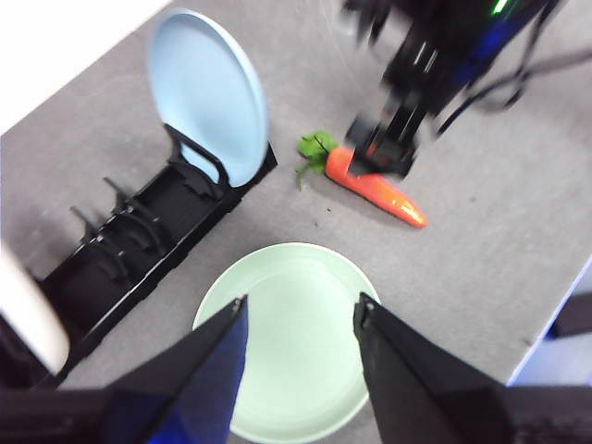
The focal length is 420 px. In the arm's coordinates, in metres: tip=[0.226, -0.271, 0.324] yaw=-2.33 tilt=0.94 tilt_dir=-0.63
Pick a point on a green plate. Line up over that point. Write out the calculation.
Green plate: pixel (296, 379)
Spot straight below the gripper: (364, 431)
Gap right in the picture: about -0.062 m
Gap up in the picture: about 0.047 m
Picture right, in the arm's axes = (cos(yaw), sin(yaw)) = (cos(-2.33), sin(-2.33)) = (-0.688, -0.725)
Picture up, in the arm's axes = (-sin(yaw), cos(yaw)) = (0.725, -0.688)
Move = gap right * picture right + gap up * picture up = -0.062 * (-0.688, -0.725) + 0.047 * (0.725, -0.688) = (0.077, 0.013) m
Target = tip + move = (0.226, -0.271) + (0.077, 0.013) = (0.303, -0.258) m
Length of the move = sqrt(0.077^2 + 0.013^2) = 0.078 m
Already lined up (within 0.02 m)? 0.078 >= 0.02, so no
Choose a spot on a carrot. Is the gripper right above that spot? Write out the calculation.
Carrot: pixel (379, 190)
Spot straight below the gripper: (364, 431)
Gap right in the picture: about 0.042 m
Gap up in the picture: about 0.242 m
Picture right, in the arm's axes = (cos(yaw), sin(yaw)) = (cos(-2.33), sin(-2.33)) = (-0.688, -0.725)
Picture up, in the arm's axes = (-sin(yaw), cos(yaw)) = (0.725, -0.688)
Move = gap right * picture right + gap up * picture up = 0.042 * (-0.688, -0.725) + 0.242 * (0.725, -0.688) = (0.147, -0.197) m
Target = tip + move = (0.226, -0.271) + (0.147, -0.197) = (0.373, -0.468) m
Length of the move = sqrt(0.147^2 + (-0.197)^2) = 0.246 m
Lined up (within 0.02 m)? 0.246 >= 0.02, so no
